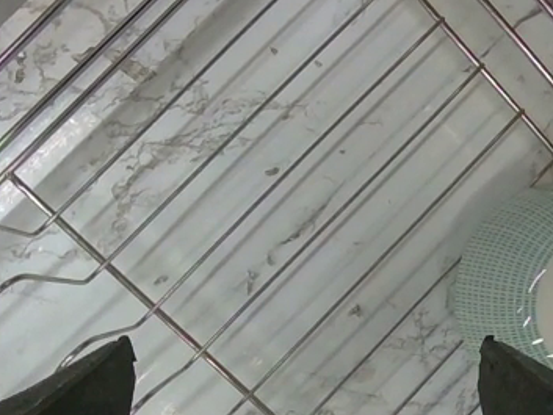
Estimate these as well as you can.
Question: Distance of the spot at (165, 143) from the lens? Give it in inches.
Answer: approximately 12.2 inches

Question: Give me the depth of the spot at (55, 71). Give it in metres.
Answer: approximately 0.306 metres

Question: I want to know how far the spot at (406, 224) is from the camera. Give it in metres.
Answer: approximately 0.320 metres

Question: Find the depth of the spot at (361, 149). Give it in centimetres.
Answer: approximately 31.9 centimetres

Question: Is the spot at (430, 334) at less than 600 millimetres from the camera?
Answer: yes

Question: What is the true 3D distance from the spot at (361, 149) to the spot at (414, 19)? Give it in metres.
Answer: approximately 0.072 metres

